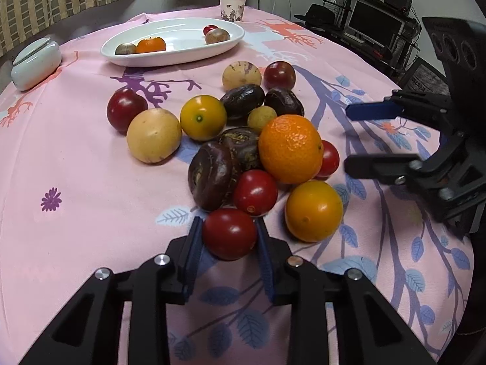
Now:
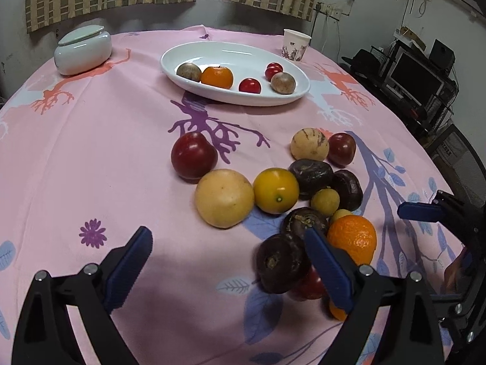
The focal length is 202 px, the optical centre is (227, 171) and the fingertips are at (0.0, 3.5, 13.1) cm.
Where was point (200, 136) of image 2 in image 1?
[129, 91]
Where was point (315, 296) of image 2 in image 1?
[259, 209]
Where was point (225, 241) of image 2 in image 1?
[160, 175]
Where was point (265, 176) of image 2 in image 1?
[187, 105]
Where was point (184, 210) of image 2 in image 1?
[122, 158]
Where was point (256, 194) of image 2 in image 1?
[181, 123]
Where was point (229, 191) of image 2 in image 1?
[151, 123]
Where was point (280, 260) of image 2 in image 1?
[203, 170]
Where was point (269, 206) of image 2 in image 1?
[195, 131]
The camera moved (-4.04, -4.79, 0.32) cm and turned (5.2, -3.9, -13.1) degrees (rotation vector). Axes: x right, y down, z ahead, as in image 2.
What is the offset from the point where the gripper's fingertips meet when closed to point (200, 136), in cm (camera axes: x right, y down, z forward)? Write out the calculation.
In image 1: (129, 91)
Lens distortion: too large to triangulate
Depth ≈ 16.9 cm
Right of the camera = (x − centre x) × depth ÷ focal length = (200 − 227) × 16.9 ÷ 202 = -2.3 cm
Down from the camera = (y − centre y) × depth ÷ focal length = (136 − 171) × 16.9 ÷ 202 = -2.9 cm
From the fingertips = (right, down, depth) − fingertips = (-2.3, -2.9, 16.9) − (0.0, 3.5, 13.1) = (-2.3, -6.4, 3.8) cm
Between the fingers? no
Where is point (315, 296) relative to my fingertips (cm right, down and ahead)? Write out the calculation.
In image 1: (259, 209)
Lens distortion: too large to triangulate
Depth ≈ 11.2 cm
Right of the camera ≈ 6.1 cm
Down from the camera ≈ 8.8 cm
From the fingertips = (right, down, depth) − fingertips = (6.1, 8.8, 11.2) − (0.0, 3.5, 13.1) = (6.1, 5.3, -1.9) cm
Between the fingers? no
